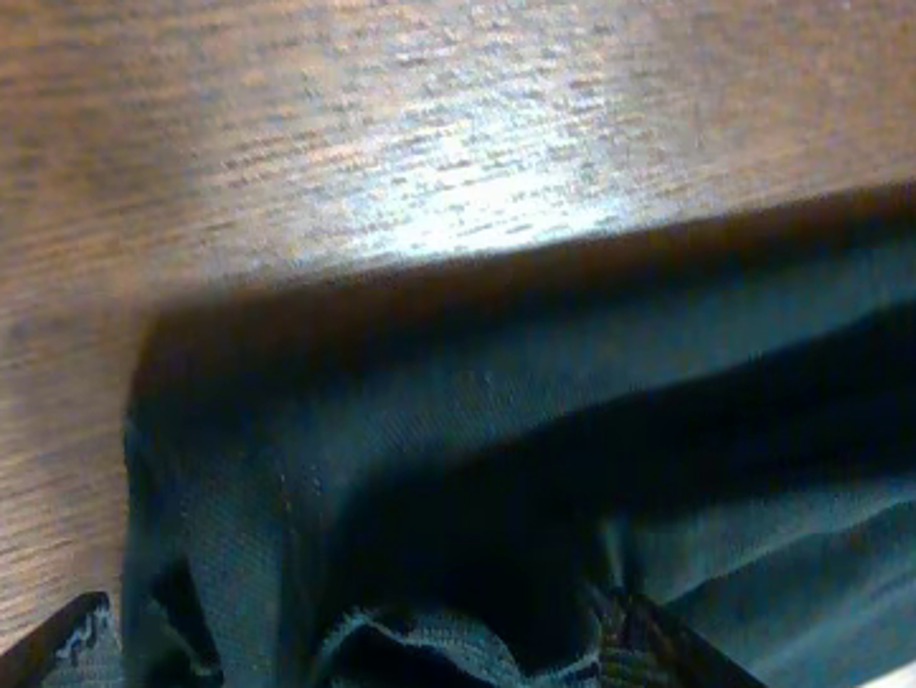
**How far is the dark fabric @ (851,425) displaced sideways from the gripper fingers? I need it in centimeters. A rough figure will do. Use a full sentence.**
In the left-right direction, the dark fabric @ (851,425) is displaced from the claw by 10 centimeters to the right.

